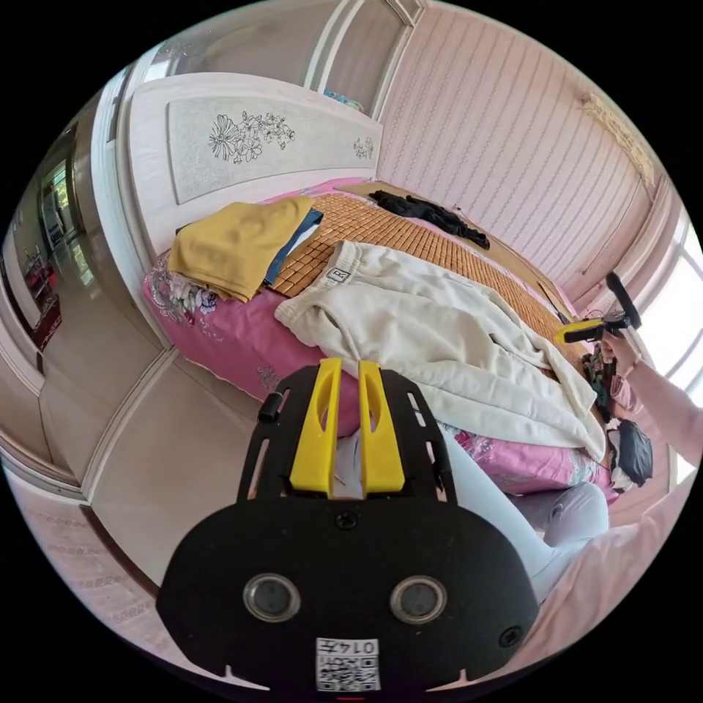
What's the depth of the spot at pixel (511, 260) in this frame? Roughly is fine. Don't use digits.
one thousand three hundred ten millimetres
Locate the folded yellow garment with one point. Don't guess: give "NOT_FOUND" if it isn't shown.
(234, 242)
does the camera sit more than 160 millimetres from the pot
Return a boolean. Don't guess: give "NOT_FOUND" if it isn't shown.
NOT_FOUND
